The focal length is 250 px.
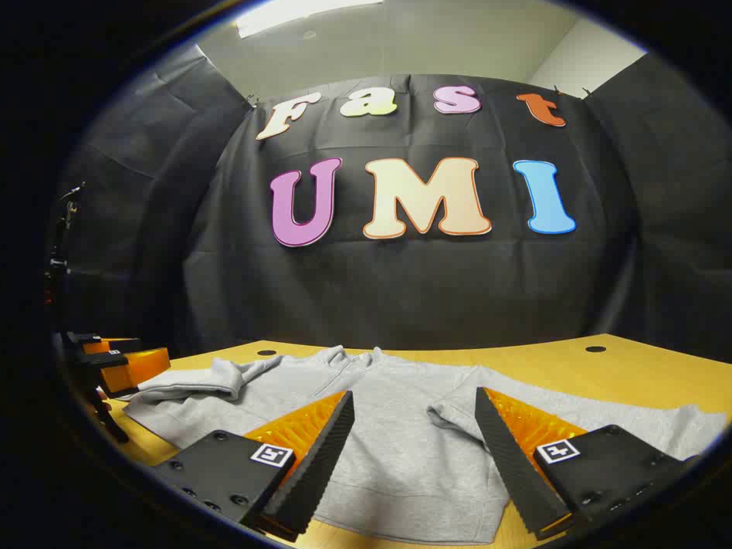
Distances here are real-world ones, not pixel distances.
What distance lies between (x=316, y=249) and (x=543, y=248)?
70.4 centimetres

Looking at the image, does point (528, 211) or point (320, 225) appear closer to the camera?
point (528, 211)

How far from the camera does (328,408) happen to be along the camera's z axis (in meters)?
0.119

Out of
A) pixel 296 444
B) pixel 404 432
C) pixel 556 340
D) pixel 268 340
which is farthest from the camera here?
pixel 268 340

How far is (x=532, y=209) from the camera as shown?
60.6cm

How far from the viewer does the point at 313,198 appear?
801 mm

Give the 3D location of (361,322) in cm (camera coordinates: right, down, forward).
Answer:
(-1.6, 16.2, 73.6)

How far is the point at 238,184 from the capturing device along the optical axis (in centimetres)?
92.8

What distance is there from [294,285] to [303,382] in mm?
449

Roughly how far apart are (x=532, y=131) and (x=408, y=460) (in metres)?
1.089

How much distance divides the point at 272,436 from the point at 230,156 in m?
1.335

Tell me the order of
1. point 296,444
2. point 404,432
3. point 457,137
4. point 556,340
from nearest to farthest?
point 296,444, point 404,432, point 556,340, point 457,137

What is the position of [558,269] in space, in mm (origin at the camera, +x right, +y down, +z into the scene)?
(563, -23, 572)

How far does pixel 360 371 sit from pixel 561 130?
116.0cm

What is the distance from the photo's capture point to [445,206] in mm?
674

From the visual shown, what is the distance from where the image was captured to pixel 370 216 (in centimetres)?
73.8

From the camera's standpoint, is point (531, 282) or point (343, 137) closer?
point (531, 282)

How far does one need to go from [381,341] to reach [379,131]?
32.06 inches

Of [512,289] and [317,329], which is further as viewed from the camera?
[317,329]

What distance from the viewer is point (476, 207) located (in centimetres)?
64.9

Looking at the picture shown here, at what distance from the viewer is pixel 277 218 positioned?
32.98 inches

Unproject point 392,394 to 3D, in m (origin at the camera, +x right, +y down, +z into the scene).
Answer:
(0.034, 0.213, 0.348)

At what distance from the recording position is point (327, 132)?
0.816 m
